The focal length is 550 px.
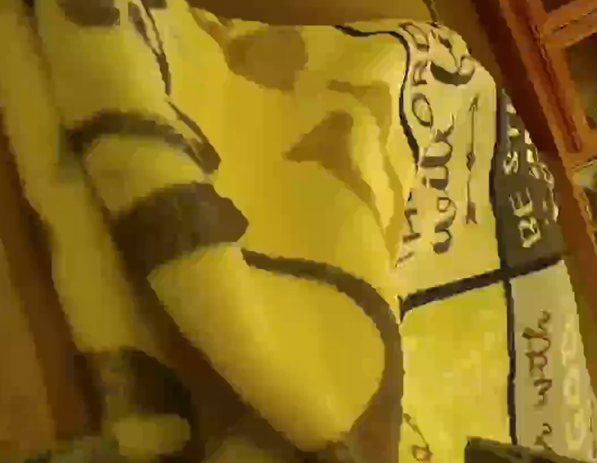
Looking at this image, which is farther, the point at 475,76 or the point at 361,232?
the point at 475,76

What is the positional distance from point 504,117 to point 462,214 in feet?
0.352

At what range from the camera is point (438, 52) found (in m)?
0.416

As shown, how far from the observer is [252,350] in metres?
0.129

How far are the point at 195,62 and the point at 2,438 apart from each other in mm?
178

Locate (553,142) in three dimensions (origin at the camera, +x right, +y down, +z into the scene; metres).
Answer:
(0.876, -0.312, 1.872)

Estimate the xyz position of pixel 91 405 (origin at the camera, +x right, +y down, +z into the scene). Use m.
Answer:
(-0.054, 0.045, 0.136)

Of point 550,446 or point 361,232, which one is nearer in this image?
point 361,232

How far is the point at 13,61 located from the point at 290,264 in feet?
0.343

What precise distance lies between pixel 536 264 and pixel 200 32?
1.348 feet

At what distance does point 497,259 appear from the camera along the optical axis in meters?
0.502

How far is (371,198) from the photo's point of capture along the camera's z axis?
0.229 meters

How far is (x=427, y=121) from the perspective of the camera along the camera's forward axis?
0.425m

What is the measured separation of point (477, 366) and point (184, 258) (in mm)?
404

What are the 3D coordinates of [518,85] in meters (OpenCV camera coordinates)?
(0.771, -0.518, 1.926)

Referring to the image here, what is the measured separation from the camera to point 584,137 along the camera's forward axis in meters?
1.830

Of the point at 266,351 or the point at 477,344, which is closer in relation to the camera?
the point at 266,351

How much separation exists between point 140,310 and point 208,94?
0.125m

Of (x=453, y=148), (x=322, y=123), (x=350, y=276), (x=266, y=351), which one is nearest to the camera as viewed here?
(x=266, y=351)

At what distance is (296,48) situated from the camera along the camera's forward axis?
0.321 meters

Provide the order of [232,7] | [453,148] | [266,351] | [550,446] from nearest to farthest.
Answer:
[266,351] → [232,7] → [453,148] → [550,446]

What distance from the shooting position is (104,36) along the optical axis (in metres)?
0.148

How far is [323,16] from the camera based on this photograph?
42.0cm
